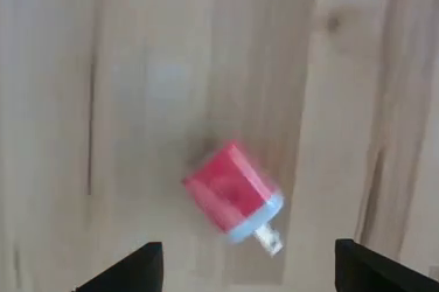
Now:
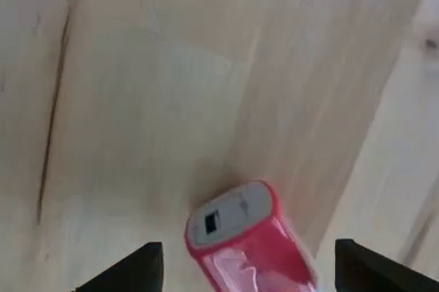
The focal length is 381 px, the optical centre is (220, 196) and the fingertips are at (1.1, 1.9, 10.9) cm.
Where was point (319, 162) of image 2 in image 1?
[275, 122]
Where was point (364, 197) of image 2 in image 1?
[319, 145]
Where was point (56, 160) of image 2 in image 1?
[97, 144]
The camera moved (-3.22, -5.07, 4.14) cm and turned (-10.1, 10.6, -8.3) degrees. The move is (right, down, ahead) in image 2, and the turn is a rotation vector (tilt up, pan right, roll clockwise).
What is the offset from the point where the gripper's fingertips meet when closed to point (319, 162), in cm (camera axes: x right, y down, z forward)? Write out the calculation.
Match in image 1: (275, 122)
Lens distortion: small
Corrected for the turn = (275, 122) rotated by (10.1, -10.6, 8.3) degrees = (221, 55)
Shift in y = 55 - 162 = -107 px
Pixels from centre = 55 - 196 = -141 px
Depth = (focal length * move down - pixels from centre * move ahead) / shift = (381 * (-5.07) - (-141) * 4.14) / (-107) = (-1931.67 - (-583.74)) / (-107) = -1347.93 / (-107) = 12.6 cm
Right of the camera = (x - centre x) * depth / focal length = (319 - 220) * 12.6 / 381 = 3.3 cm
Down from the camera = (y - centre y) * depth / focal length = (162 - 196) * 12.6 / 381 = -1.1 cm
Offset = (right, down, depth) - fingertips = (3.3, -1.1, 12.6) - (1.1, 1.9, 10.9) = (2.2, -3.0, 1.7) cm
Between the fingers? no
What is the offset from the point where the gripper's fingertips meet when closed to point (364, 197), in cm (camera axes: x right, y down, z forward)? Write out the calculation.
Match in image 1: (319, 145)
Lens distortion: small
Corrected for the turn = (319, 145) rotated by (10.1, -10.6, 8.3) degrees = (260, 87)
Shift in y = 87 - 197 = -110 px
Pixels from centre = 87 - 196 = -109 px
Depth = (focal length * move down - pixels from centre * move ahead) / shift = (381 * (-5.07) - (-109) * 4.14) / (-110) = (-1931.67 - (-451.26)) / (-110) = -1480.41 / (-110) = 13.5 cm
Right of the camera = (x - centre x) * depth / focal length = (364 - 220) * 13.5 / 381 = 5.1 cm
Down from the camera = (y - centre y) * depth / focal length = (197 - 196) * 13.5 / 381 = 0.0 cm
Offset = (right, down, depth) - fingertips = (5.1, 0.0, 13.5) - (1.1, 1.9, 10.9) = (4.0, -1.9, 2.6) cm
Between the fingers? no
